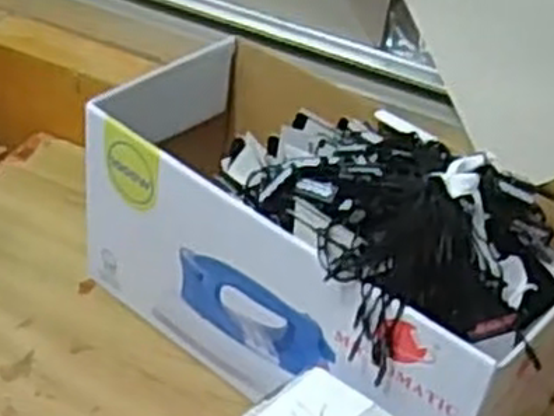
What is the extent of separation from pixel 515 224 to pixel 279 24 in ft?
0.933

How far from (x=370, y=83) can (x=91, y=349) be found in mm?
261

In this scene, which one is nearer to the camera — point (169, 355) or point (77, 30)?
point (169, 355)

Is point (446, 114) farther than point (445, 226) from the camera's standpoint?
Yes

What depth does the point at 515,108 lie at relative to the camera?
628mm

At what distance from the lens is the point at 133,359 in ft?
1.928

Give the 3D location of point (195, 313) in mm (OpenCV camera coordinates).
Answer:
(-47, 60, 565)

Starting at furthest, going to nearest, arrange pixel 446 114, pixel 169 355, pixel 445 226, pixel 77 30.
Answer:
pixel 77 30
pixel 446 114
pixel 169 355
pixel 445 226

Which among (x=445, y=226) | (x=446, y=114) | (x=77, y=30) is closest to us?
(x=445, y=226)

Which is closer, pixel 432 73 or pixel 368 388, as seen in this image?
pixel 368 388

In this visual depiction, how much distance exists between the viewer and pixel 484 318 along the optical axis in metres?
0.465

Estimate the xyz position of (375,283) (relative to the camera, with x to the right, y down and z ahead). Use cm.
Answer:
(4.6, 3.5, 45.8)

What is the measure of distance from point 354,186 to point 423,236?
0.050 m

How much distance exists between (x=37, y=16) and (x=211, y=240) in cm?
32.5

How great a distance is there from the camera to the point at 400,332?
18.10 inches

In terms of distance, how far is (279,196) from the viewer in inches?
19.29

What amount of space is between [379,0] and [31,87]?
0.271 metres

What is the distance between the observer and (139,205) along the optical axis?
554mm

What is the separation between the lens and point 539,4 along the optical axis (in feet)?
1.951

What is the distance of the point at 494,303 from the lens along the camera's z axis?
18.21 inches

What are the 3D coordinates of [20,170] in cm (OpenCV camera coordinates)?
(-18.7, -2.8, 71.5)

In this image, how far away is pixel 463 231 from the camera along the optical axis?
0.450 m

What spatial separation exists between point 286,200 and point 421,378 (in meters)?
0.108
